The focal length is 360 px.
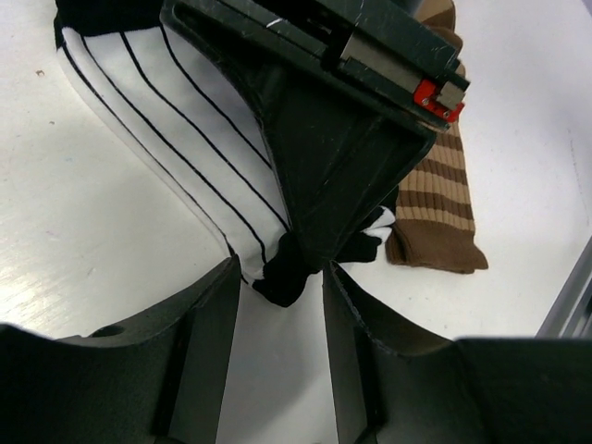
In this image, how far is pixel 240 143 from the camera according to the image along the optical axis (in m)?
0.18

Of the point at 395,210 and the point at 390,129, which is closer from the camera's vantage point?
the point at 390,129

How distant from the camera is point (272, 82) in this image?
0.381 ft

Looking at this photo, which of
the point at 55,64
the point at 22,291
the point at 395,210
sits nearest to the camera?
the point at 22,291

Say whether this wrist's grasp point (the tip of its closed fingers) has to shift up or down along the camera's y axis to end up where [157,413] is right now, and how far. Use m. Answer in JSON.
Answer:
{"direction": "down", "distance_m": 0.017}

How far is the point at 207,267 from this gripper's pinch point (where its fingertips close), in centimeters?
3.6

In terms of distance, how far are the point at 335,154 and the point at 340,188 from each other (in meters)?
0.01

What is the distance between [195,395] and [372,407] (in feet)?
0.16

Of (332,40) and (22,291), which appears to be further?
(22,291)

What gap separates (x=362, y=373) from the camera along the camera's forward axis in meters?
0.06

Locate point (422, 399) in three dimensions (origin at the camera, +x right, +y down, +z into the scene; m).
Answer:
(0.015, 0.021, 0.044)

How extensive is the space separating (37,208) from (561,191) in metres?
0.38

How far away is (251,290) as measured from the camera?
0.557 feet

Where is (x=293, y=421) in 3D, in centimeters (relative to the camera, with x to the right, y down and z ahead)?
(0.0, 9.0, 16.4)

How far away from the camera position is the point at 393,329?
79 mm

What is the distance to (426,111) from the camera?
4.85 inches

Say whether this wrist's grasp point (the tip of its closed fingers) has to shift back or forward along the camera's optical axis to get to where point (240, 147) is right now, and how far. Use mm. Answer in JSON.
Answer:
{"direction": "forward", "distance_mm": 30}

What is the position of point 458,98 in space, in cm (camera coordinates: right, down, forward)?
(5.4, -4.2, 11.9)

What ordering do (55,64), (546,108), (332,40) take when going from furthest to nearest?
(546,108) > (55,64) > (332,40)

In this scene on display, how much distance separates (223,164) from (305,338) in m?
0.09

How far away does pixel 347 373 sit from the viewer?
0.263 feet

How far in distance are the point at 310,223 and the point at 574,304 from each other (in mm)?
261

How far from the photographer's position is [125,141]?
16.0 centimetres

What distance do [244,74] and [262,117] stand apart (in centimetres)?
1.5

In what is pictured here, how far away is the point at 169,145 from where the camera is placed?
0.543 feet

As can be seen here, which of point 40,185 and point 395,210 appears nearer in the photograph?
point 40,185

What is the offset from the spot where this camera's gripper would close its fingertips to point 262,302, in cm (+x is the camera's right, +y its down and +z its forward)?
(-0.9, 1.9, 2.1)
